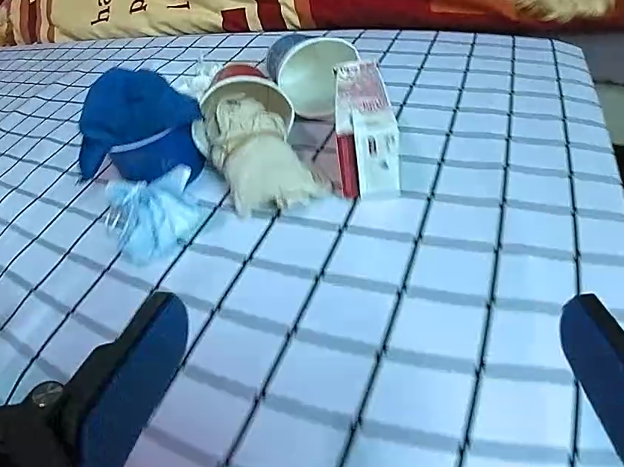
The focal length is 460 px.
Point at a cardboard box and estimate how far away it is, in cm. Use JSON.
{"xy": [365, 121], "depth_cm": 27.2}
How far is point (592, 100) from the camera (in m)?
0.38
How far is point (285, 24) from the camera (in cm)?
60.2
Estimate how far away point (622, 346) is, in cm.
8.0
